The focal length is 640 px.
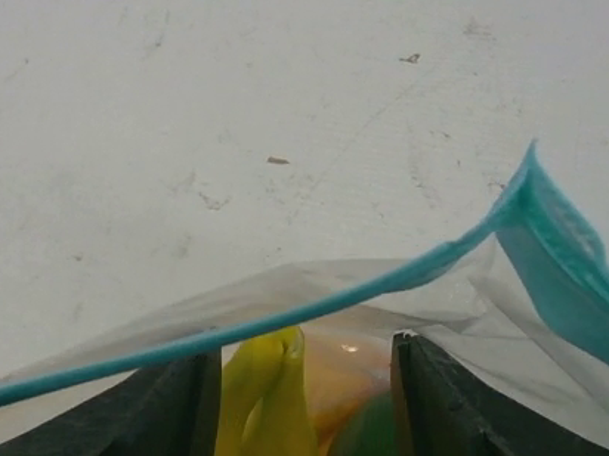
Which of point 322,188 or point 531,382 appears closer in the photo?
point 531,382

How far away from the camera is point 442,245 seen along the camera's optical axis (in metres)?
0.301

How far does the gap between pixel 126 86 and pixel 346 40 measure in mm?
139

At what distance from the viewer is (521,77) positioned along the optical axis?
0.335 m

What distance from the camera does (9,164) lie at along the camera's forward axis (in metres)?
0.402

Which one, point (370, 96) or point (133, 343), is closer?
point (133, 343)

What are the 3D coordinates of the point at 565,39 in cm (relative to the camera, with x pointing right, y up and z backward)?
(13.6, 9.9, -33.7)

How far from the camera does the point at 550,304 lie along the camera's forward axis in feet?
0.923

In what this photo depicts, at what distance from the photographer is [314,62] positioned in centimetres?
37.3

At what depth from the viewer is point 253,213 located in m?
0.343

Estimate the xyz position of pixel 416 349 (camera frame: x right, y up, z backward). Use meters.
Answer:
(0.022, -0.024, -0.127)

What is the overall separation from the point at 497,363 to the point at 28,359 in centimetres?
24.2

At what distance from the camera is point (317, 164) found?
34.5cm

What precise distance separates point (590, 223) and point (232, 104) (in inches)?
8.04

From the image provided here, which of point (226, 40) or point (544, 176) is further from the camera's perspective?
point (226, 40)

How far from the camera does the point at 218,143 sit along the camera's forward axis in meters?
0.367

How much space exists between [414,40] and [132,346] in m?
0.225

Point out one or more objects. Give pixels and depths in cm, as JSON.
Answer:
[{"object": "blue zipper", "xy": [599, 313], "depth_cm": 27.6}]
